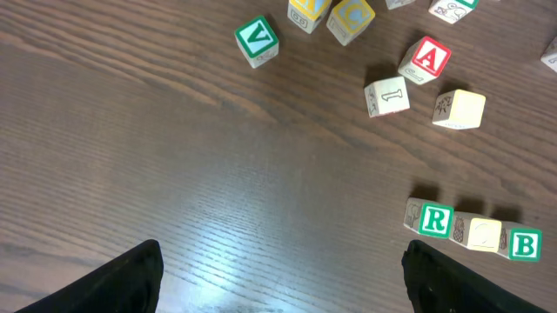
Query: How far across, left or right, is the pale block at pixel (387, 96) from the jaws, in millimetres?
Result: Right: 97 millimetres.
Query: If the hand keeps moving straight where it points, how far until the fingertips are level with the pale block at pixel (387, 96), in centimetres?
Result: 18.3 centimetres.
